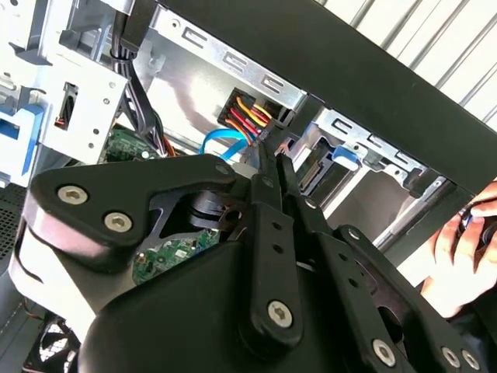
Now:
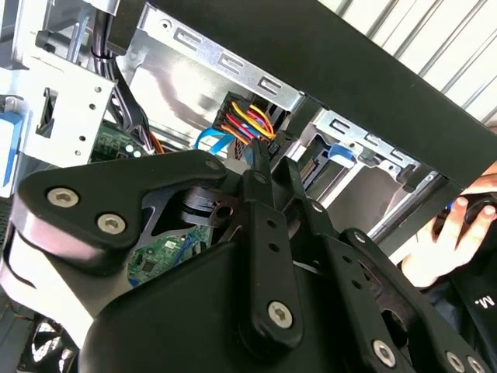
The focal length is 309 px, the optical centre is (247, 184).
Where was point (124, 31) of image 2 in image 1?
[137, 30]
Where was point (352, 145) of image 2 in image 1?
[356, 148]
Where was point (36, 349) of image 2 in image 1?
[44, 349]
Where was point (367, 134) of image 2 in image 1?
[370, 134]
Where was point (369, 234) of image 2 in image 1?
[374, 240]
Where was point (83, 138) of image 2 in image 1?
[97, 131]
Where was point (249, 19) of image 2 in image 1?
[252, 18]
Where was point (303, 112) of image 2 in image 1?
[305, 110]
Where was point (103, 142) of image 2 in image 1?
[121, 148]
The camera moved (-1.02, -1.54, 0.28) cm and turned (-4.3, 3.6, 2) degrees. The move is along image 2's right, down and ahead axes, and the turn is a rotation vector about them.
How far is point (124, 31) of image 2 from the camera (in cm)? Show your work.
Match in image 1: (137, 30)
Lens distortion: small
With the camera's turn undone = (137, 30) rotated by (4.3, -3.6, -2) degrees = (103, 0)
Disparity in y = 0 − 31 = -31 px
Pixels from centre = 0 − 184 = -184 px
Depth = (focal length × move down − pixels from centre × move ahead) / disparity = (309 × (-1.54) − (-184) × 0.28) / (-31) = (-475.86 − (-51.52)) / (-31) = -424.34 / (-31) = 13.7 cm
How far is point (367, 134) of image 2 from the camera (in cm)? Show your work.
Match in image 1: (370, 134)
Lens distortion: small
With the camera's turn undone = (370, 134) rotated by (4.3, -3.6, -2) degrees = (348, 107)
Disparity in y = 107 − 134 = -27 px
Pixels from centre = 107 − 184 = -77 px
Depth = (focal length × move down − pixels from centre × move ahead) / disparity = (309 × (-1.54) − (-77) × 0.28) / (-27) = (-475.86 − (-21.56)) / (-27) = -454.3 / (-27) = 16.8 cm
